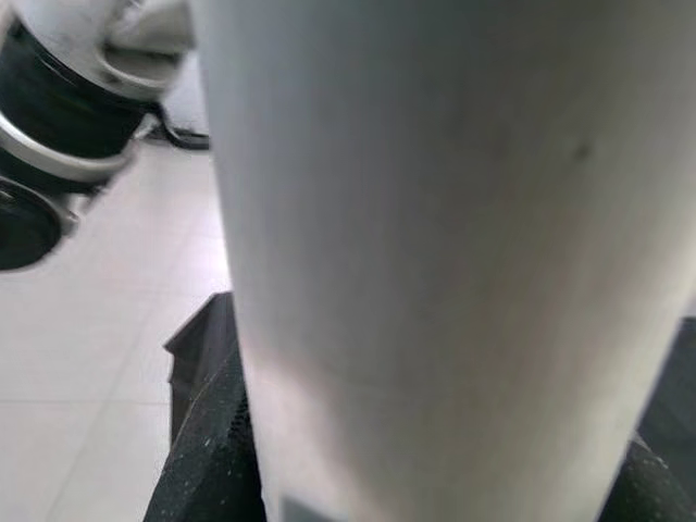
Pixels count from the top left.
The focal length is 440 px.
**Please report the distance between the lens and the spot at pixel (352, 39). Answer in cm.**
4.3cm

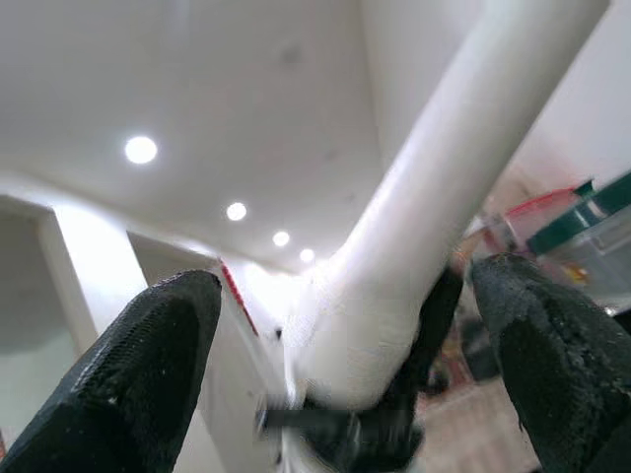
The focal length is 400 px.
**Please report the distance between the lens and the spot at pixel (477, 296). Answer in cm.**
9.8cm

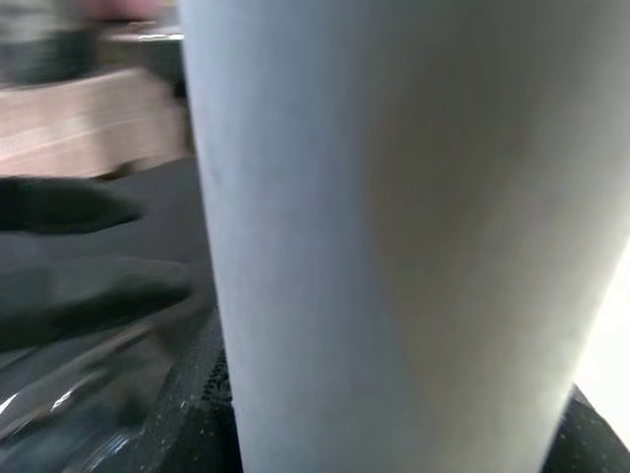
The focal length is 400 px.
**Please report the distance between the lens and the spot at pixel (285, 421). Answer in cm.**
6.4cm

